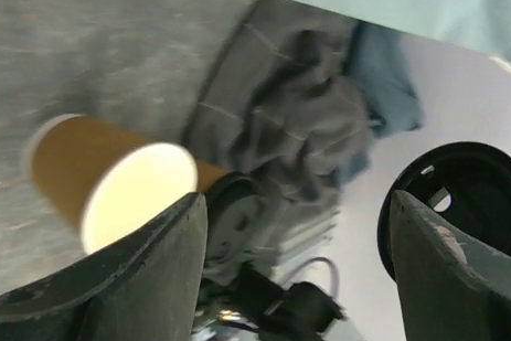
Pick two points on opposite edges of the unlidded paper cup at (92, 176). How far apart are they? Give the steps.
True span: about 7.1 cm
Opposite edges: (54, 207), (144, 137)
Span in the image = sqrt((144 - 54)^2 + (207 - 137)^2) = 114 px
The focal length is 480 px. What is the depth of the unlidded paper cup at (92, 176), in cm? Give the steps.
Distance from the camera = focal length * true span / span in the image = 480 * 7.1 / 114 = 29.9 cm
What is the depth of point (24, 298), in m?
0.071
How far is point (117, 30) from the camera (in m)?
0.353
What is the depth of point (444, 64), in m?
0.791
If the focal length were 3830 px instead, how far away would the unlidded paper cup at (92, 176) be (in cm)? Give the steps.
Distance from the camera = focal length * true span / span in the image = 3830 * 7.1 / 114 = 238.5 cm
